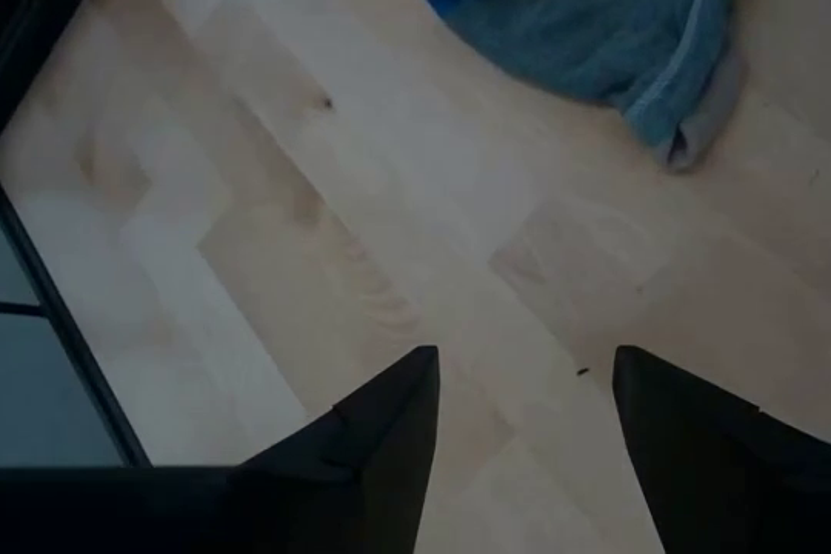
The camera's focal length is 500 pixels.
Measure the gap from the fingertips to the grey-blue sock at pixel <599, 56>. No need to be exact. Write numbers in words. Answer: sixteen centimetres
